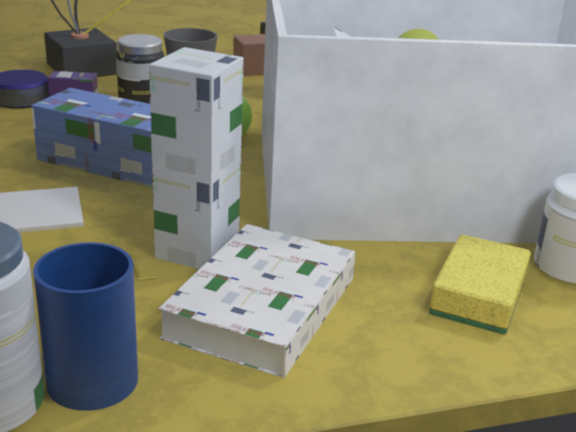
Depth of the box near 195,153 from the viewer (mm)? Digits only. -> 746
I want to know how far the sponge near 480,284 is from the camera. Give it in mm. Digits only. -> 742
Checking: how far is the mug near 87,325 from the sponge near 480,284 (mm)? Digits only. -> 361
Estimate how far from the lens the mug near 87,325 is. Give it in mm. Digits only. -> 579
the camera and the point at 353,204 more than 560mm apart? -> yes
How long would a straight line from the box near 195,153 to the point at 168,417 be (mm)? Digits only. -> 250
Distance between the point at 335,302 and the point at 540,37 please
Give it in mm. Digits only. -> 539
